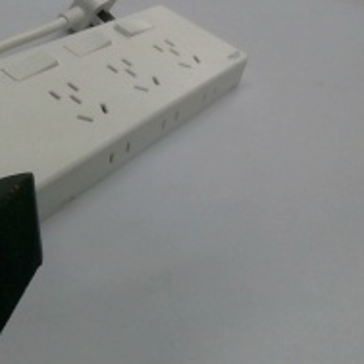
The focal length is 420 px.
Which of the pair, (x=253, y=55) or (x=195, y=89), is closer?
(x=195, y=89)

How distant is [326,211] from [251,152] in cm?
5.7

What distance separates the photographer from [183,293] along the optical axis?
0.615 feet

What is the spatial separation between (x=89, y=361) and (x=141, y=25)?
0.716 ft

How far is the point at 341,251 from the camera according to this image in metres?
0.227

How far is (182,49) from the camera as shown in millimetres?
282

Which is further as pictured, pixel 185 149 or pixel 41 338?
pixel 185 149

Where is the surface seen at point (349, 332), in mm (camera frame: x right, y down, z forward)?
(77, 69, 194)

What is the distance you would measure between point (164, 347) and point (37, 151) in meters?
0.102

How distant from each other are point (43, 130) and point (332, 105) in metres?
0.230

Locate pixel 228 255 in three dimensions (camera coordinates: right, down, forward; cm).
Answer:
(2.3, 3.6, 20.8)

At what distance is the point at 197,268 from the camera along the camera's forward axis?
19.8cm

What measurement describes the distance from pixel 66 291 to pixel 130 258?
3.2 cm

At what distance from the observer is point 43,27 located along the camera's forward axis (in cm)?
26.5

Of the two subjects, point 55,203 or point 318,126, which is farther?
point 318,126

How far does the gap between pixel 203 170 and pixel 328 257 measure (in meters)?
0.082

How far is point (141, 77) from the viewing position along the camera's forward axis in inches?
9.76

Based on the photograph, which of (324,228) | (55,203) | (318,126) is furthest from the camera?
(318,126)

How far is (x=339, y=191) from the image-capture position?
26.2 centimetres

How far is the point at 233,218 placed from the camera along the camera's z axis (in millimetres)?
225

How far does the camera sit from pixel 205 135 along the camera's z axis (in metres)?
0.266

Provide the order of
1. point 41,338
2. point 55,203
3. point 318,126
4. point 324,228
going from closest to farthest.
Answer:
1. point 41,338
2. point 55,203
3. point 324,228
4. point 318,126

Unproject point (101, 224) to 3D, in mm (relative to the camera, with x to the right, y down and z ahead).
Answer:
(-39, 20, 202)
